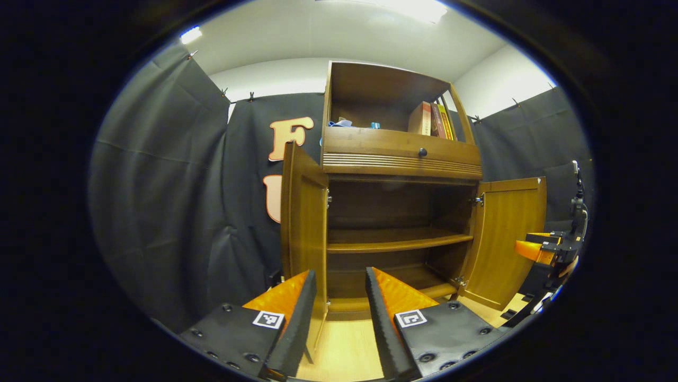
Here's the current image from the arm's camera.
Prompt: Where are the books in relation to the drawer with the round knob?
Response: The books are on the open shelf above the drawer.

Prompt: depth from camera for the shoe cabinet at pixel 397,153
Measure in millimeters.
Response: Around 443 millimetres.

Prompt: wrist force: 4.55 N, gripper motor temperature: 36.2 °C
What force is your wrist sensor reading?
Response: 4.55 N

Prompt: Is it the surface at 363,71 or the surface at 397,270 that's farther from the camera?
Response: The surface at 397,270.

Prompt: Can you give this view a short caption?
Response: Gripper facing an open wooden cabinet

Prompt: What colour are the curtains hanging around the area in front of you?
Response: Dark grey or black

